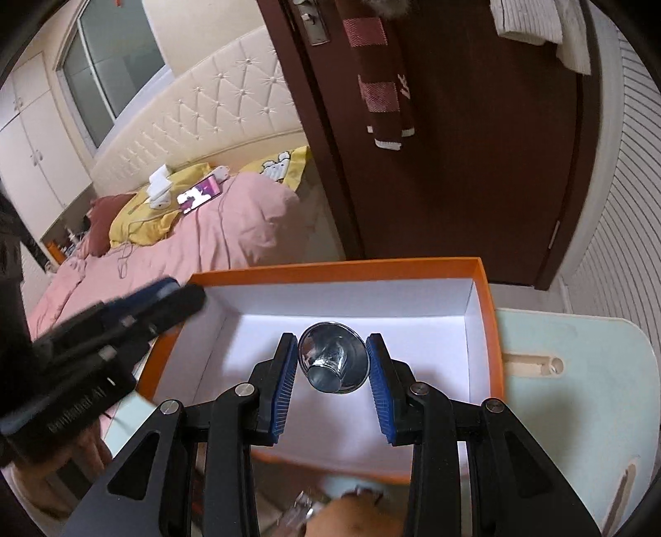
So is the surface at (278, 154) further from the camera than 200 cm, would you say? no
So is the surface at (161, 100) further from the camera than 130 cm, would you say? no
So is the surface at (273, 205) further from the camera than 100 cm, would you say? no
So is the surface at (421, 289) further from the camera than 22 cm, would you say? no
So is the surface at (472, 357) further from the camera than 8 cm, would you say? yes
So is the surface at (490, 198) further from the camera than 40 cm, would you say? yes
